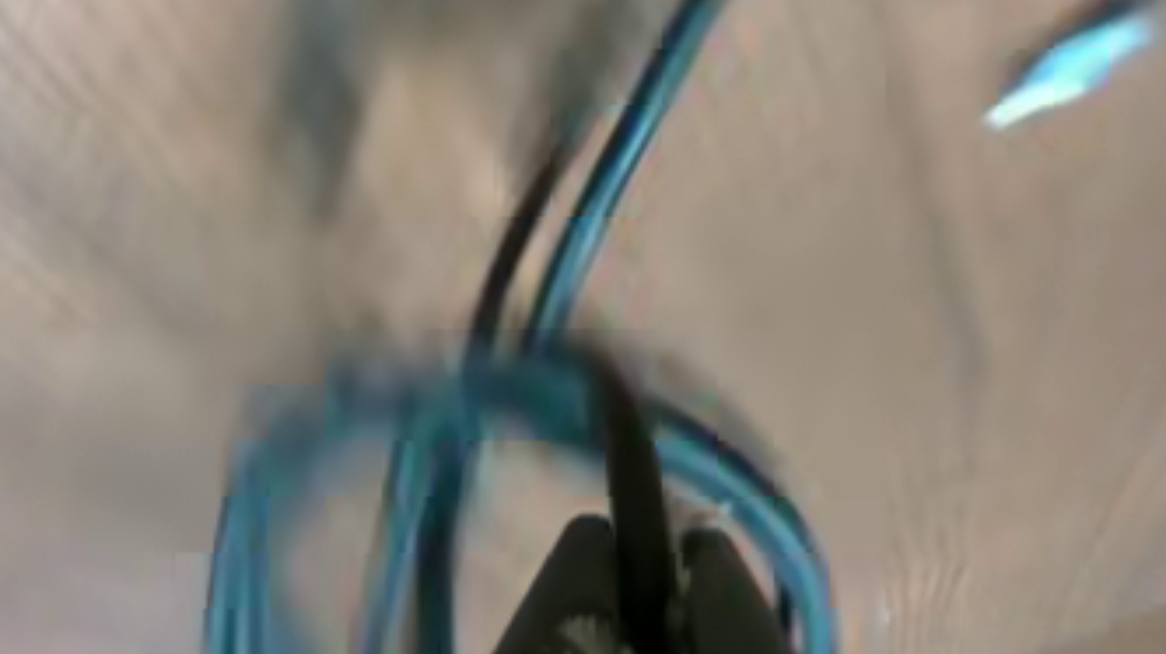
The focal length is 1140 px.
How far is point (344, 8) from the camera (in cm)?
19.2
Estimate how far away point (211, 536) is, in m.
0.334
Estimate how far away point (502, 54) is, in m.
0.210
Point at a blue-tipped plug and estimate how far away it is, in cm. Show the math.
Position in the image: (1108, 33)
Opposite edges: (989, 128), (1147, 0)
Size in pixels = √((1147 − 989)² + (128 − 0)²) = 203 px
True size ≈ 4.5 cm
Depth = focal length × true size / size in pixels = 1140 × 4.5 / 203 = 25.3 cm
